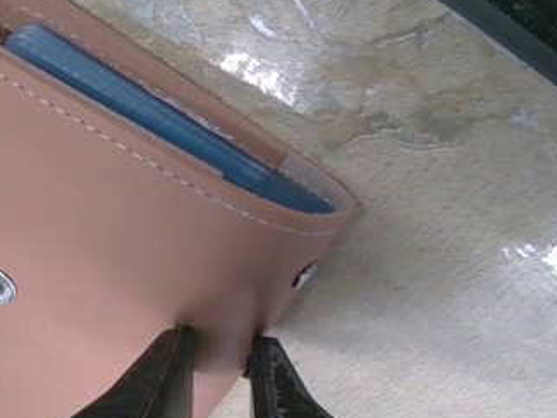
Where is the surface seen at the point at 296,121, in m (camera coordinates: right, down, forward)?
(0.003, -0.015, 0.130)

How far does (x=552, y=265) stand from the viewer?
5.12 inches

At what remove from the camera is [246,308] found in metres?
0.139

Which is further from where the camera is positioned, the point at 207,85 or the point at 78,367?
the point at 78,367

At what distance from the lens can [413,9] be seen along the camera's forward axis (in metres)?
0.115

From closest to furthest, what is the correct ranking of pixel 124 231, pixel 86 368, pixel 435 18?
pixel 435 18
pixel 124 231
pixel 86 368

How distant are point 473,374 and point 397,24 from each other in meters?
0.072

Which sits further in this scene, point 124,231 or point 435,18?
point 124,231

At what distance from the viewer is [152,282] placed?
0.457 ft

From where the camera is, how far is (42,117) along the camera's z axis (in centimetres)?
12.9

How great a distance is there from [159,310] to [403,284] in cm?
4.7

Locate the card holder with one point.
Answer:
(71,241)

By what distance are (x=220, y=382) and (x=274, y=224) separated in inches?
1.74

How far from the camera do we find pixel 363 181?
0.132 m

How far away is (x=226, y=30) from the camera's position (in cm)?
12.5

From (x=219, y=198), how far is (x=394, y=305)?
4.3 cm

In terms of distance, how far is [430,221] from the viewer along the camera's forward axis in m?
0.133

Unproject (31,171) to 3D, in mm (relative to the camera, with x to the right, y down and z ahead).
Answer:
(-45, -7, 135)
